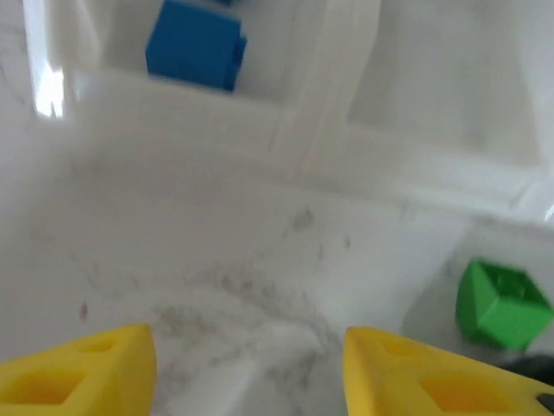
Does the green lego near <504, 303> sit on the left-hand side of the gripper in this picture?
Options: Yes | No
No
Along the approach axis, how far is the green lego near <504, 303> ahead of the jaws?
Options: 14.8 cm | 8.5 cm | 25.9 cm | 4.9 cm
8.5 cm
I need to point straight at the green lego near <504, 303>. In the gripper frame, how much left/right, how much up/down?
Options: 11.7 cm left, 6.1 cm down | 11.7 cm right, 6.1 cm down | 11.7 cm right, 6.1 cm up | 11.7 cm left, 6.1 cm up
11.7 cm right, 6.1 cm down
